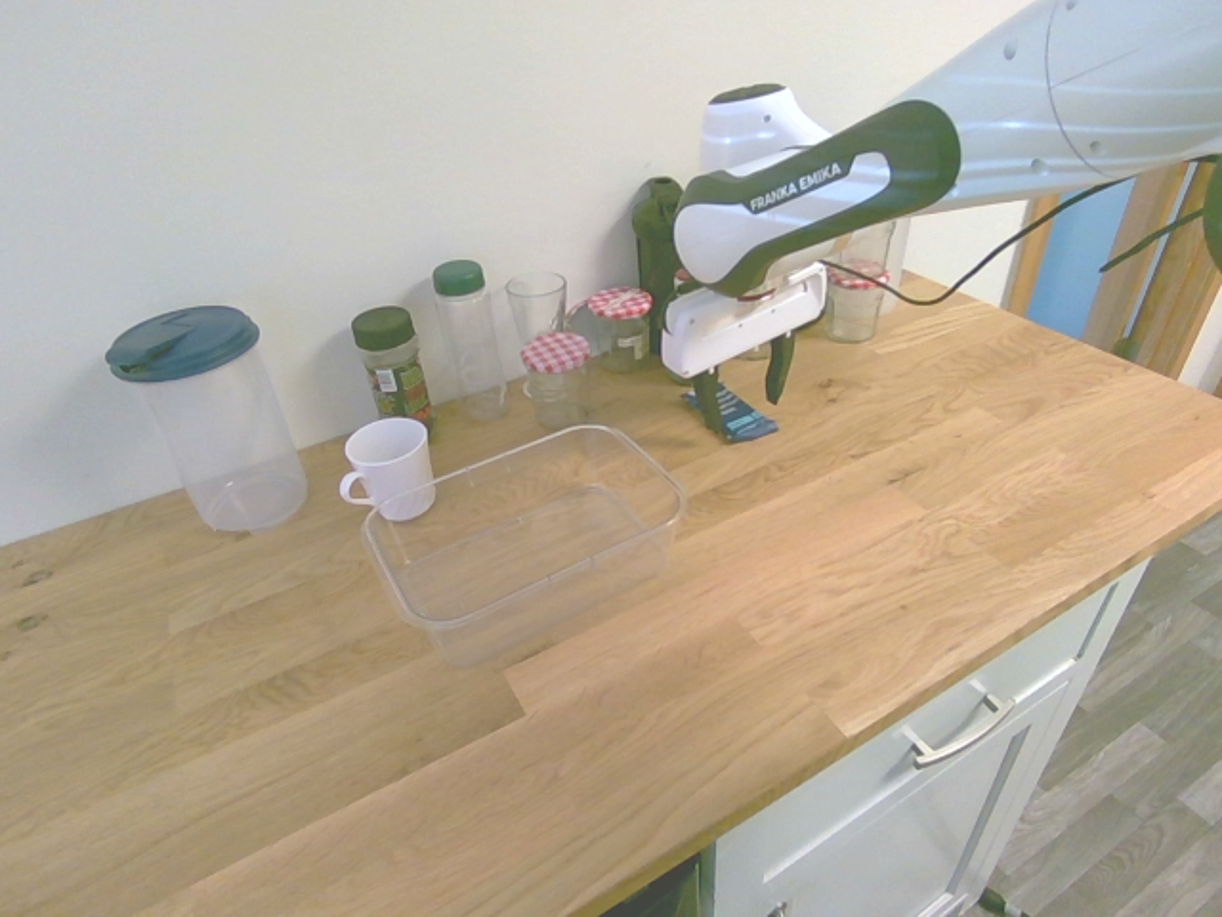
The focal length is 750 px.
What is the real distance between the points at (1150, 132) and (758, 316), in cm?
42.2
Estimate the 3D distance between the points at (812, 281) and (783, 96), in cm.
21.1
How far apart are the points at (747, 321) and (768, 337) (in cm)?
4.1
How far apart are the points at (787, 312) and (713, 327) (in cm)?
9.8
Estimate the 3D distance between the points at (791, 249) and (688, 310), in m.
0.203
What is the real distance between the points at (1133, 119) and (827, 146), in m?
0.163
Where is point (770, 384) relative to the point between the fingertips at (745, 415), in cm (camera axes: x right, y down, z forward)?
2.9, -3.6, 0.3
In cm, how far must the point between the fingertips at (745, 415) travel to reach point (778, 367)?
6.6
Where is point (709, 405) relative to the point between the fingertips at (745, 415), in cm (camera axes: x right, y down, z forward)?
-4.8, -0.8, -4.7
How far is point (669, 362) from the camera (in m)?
0.759
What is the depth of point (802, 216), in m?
0.505
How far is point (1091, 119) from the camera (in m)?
0.375
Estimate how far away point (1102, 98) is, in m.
0.365
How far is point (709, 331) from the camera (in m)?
0.748
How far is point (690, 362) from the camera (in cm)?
75.0
